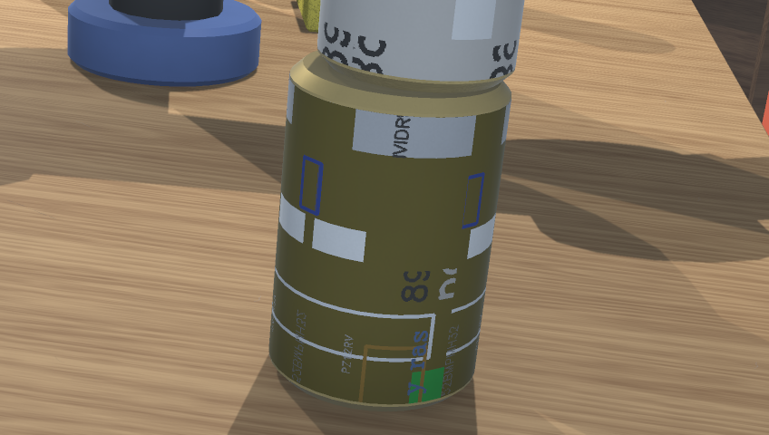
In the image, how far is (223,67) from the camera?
80.9 centimetres

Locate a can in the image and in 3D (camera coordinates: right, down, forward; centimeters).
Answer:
(384, 237), at (0.0, 0.6, 42.9)

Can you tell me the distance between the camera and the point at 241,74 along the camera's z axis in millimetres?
824

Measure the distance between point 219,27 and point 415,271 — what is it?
40.5 centimetres

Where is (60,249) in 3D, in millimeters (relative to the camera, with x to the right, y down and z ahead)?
(-134, 13, 558)

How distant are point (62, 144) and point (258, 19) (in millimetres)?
201

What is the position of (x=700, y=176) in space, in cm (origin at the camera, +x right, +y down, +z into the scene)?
(17.2, -2.3, 73.8)

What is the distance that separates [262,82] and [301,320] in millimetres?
400

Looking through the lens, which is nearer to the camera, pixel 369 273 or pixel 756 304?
pixel 369 273

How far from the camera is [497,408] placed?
1.529ft

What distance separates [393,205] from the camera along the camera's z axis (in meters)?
0.425

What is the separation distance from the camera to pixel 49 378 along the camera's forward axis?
0.455 m

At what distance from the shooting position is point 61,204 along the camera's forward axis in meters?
0.605

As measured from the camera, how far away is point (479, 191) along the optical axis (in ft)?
1.433

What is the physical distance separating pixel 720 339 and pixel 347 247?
18.4cm

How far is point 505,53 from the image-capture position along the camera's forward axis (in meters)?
0.430

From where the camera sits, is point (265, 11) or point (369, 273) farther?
point (265, 11)

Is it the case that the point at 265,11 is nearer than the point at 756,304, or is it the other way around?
the point at 756,304
